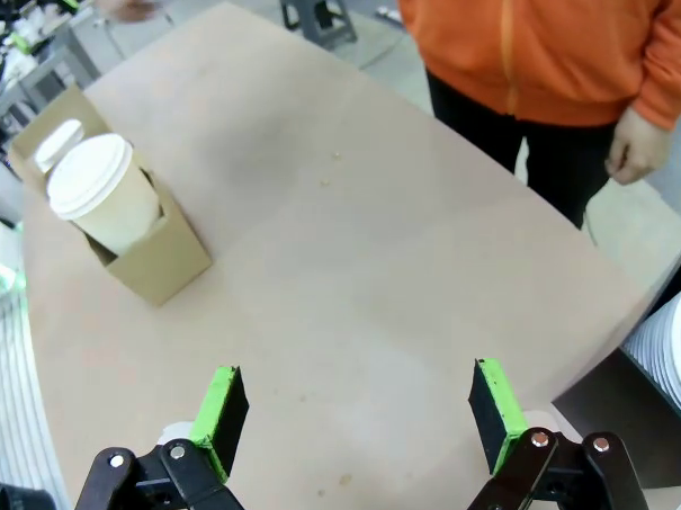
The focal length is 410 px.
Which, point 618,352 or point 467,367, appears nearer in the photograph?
point 618,352

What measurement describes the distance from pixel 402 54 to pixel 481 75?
1.97 meters

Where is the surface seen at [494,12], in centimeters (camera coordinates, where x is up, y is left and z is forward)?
(25.0, -15.9, 35.1)

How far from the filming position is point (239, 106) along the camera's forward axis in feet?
1.91

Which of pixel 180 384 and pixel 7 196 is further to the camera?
pixel 7 196

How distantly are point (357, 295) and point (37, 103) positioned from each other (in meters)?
2.31

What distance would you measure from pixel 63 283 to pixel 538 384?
1.916 feet

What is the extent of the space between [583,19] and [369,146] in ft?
0.93

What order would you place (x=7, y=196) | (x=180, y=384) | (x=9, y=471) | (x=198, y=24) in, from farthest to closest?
1. (x=7, y=196)
2. (x=198, y=24)
3. (x=9, y=471)
4. (x=180, y=384)

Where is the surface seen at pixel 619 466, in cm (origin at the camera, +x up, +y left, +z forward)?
(-4.9, -6.6, 7.1)

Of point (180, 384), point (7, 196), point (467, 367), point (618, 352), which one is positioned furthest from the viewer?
point (7, 196)

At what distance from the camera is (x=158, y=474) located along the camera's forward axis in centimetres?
8.5

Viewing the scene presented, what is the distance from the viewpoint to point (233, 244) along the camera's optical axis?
444mm

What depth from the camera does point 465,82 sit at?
0.50 m

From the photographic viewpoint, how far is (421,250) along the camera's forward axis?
392mm

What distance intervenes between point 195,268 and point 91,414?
8.14 inches

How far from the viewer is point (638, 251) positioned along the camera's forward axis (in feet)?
4.09

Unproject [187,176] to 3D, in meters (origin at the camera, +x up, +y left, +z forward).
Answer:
(0.108, 0.207, 0.525)

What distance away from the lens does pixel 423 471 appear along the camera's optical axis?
0.29m

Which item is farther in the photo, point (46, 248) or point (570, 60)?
point (46, 248)

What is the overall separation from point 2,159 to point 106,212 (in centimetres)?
224.4

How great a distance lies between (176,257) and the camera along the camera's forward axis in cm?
39.8

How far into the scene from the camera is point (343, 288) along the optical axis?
15.30 inches
